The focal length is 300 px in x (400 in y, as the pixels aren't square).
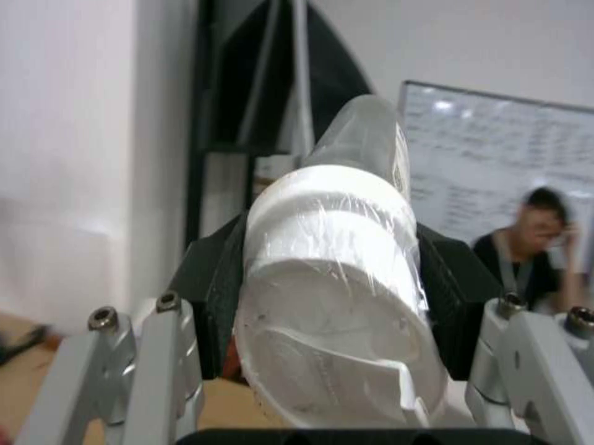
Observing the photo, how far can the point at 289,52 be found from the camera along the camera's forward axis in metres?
1.138

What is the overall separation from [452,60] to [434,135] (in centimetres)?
44.8

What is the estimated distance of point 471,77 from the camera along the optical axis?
2.261 meters

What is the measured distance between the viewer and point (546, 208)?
1.428 meters

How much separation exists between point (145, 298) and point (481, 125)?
2.401 metres

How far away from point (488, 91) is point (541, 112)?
0.374m

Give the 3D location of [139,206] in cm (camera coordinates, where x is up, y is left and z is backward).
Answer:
(3.2, 39.2, -73.5)

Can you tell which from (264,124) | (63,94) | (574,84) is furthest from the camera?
(574,84)

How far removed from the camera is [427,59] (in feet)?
7.566

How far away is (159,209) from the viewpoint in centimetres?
81.2

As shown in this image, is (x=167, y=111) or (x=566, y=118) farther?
(x=566, y=118)

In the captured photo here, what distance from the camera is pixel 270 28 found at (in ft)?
3.075

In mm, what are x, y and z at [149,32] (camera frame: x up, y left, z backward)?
(331, 344, -685)

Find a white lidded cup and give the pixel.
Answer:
(336, 278)

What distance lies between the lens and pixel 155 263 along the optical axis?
82.4 centimetres

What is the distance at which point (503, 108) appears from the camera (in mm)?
2201

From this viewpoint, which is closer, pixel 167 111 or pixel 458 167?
pixel 167 111

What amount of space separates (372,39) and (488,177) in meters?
1.201
